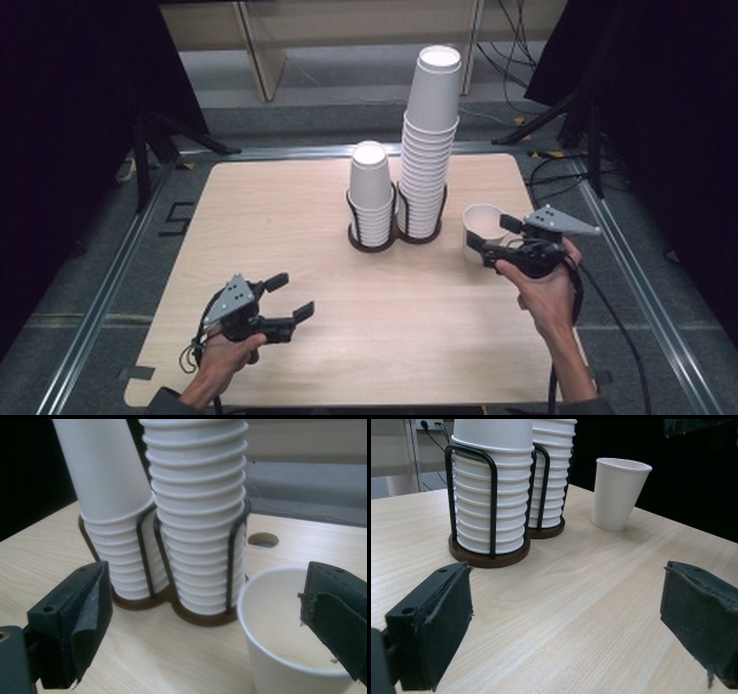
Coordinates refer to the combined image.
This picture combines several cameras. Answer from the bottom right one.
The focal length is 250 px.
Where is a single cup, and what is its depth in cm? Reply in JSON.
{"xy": [619, 492], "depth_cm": 39.0}
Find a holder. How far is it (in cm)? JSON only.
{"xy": [489, 561], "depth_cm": 29.0}
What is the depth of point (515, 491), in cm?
26.7
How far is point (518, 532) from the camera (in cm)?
30.4
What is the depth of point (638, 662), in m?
0.211
